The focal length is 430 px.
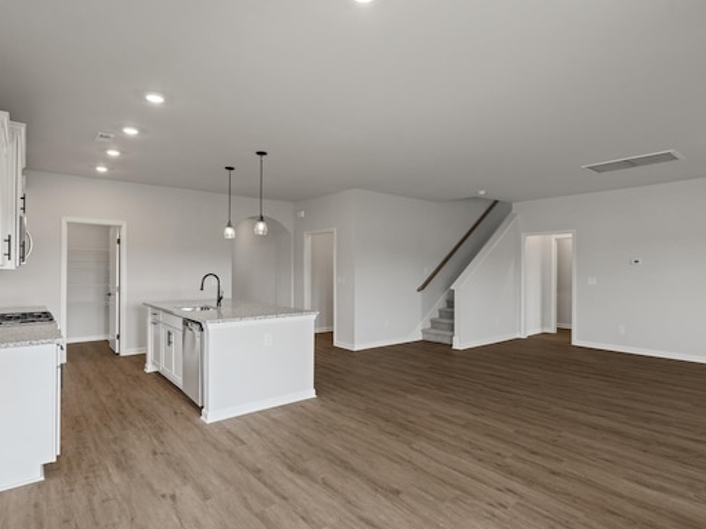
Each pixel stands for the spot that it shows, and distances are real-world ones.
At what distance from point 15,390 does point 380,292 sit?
5.00 meters

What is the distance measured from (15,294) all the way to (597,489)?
21.4 ft

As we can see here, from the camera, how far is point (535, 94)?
304 centimetres

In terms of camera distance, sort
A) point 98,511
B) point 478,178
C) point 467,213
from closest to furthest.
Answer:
point 98,511 → point 478,178 → point 467,213

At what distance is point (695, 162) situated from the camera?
16.2ft

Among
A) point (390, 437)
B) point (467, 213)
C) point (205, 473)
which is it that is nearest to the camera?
point (205, 473)

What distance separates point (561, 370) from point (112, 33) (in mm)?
5667

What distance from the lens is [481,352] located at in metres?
6.65

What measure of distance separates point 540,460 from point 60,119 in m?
4.59

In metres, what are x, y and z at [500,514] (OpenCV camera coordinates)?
(0.79, 1.34, 2.28)

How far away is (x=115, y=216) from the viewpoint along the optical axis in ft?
20.4

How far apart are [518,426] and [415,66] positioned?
2891mm

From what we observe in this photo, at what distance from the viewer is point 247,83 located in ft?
9.56

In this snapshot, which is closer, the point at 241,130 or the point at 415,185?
the point at 241,130

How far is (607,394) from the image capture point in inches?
175

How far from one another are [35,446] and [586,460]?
11.7 ft

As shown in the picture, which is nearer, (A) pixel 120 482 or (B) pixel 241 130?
(A) pixel 120 482

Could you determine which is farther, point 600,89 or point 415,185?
point 415,185

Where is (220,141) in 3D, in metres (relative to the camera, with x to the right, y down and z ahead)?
(-1.28, -1.18, 4.20)

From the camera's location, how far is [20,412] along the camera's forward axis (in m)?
2.62

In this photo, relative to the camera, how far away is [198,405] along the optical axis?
402 cm

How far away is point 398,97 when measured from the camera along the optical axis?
312cm

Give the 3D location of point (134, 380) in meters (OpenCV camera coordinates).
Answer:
(-2.48, 1.32, 4.94)
